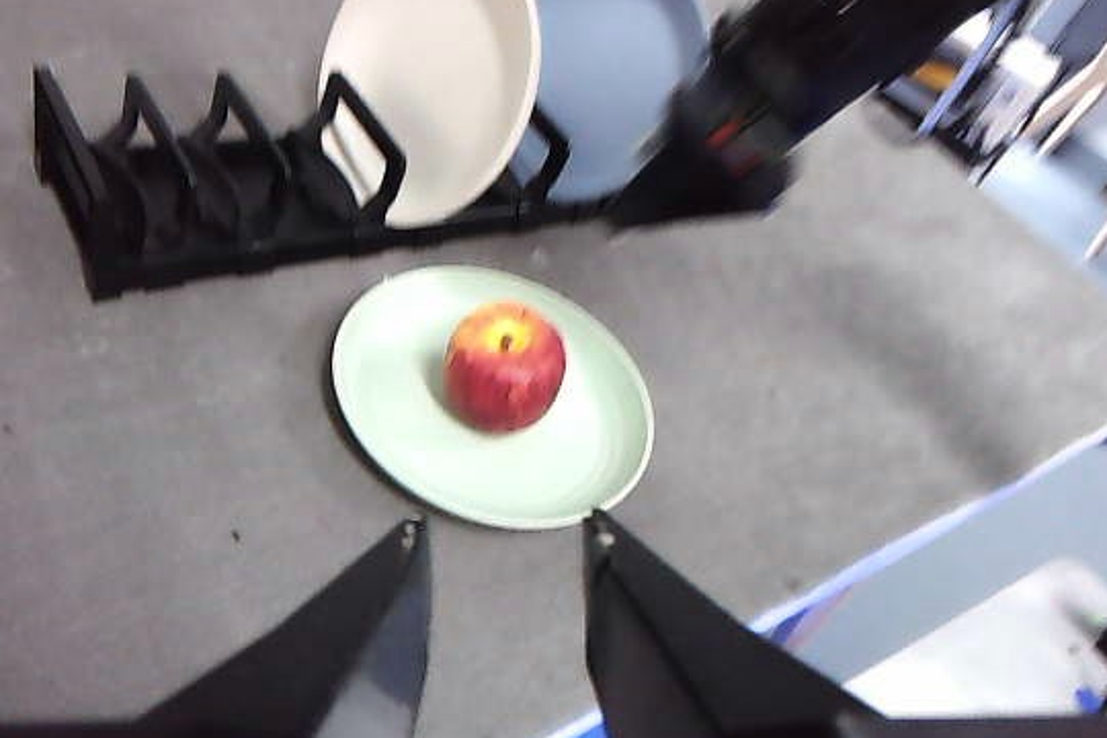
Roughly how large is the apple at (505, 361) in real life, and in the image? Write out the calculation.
Physical span ≈ 7.5 cm
Opposite edges: (505, 302), (505, 431)
Span in the image = 431 - 302 = 129 px
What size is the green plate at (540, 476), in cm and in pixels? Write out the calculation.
Physical span ≈ 19.8 cm
Opposite edges: (335, 345), (650, 450)
Span in the image = √((650 - 335)² + (450 - 345)²) = 332 px
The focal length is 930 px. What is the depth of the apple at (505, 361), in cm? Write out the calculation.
Depth = focal length · physical span / span in the image = 930 · 7.5 / 129 = 54.1 cm
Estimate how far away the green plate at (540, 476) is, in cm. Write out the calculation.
Depth = focal length · physical span / span in the image = 930 · 19.8 / 332 = 55.5 cm
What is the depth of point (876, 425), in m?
0.68
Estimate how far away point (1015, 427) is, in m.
0.73
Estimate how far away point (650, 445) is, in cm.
56.6
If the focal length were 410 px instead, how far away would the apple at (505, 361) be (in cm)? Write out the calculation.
Depth = focal length · physical span / span in the image = 410 · 7.5 / 129 = 23.8 cm
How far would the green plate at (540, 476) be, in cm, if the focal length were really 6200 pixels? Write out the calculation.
Depth = focal length · physical span / span in the image = 6200 · 19.8 / 332 = 369.8 cm
